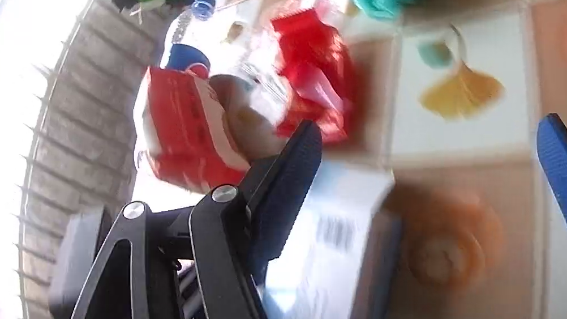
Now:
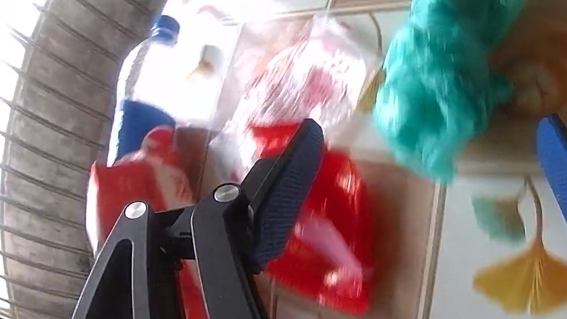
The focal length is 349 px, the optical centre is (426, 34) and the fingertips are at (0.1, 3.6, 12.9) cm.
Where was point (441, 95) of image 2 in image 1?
out of view
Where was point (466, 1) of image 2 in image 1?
out of view
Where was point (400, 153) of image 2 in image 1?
[364, 8]
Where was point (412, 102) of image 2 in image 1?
out of view
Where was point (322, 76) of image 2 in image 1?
[323, 0]
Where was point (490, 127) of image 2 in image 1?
out of view
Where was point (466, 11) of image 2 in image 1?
out of view
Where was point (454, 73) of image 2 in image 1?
out of view
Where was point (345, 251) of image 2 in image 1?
[331, 92]
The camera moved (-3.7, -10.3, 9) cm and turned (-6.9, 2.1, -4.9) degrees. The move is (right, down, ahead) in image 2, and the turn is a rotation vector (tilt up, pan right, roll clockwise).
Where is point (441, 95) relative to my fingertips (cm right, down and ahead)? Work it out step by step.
In image 1: out of view, so can't triangulate
Depth by eye ≈ 13.8 cm
Right of the camera = (x − centre x) × depth / focal length = (441 − 426) × 13.8 / 349 = 0.6 cm
Down from the camera = (y − centre y) × depth / focal length = (95 − 34) × 13.8 / 349 = 2.4 cm
From the fingertips = (right, down, depth) − fingertips = (0.6, 2.4, 13.8) − (0.1, 3.6, 12.9) = (0.5, -1.2, 0.9) cm
Is that point where the fingertips would close? maybe
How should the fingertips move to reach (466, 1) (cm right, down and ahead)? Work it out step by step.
In image 1: out of view, so can't triangulate
Depth by eye ≈ 15.9 cm
Right of the camera = (x − centre x) × depth / focal length = (466 − 426) × 15.9 / 349 = 1.8 cm
Down from the camera = (y − centre y) × depth / focal length = (1 − 34) × 15.9 / 349 = -1.5 cm
From the fingertips = (right, down, depth) − fingertips = (1.8, -1.5, 15.9) − (0.1, 3.6, 12.9) = (1.7, -5.1, 3.0) cm
Is that point where the fingertips would close? no
